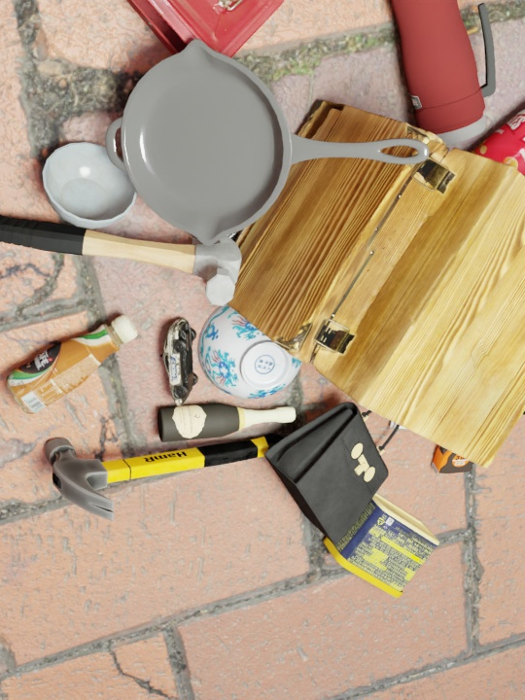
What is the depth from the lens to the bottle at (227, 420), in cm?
118.7
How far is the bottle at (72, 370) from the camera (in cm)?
109.2
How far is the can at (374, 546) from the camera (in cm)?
131.8
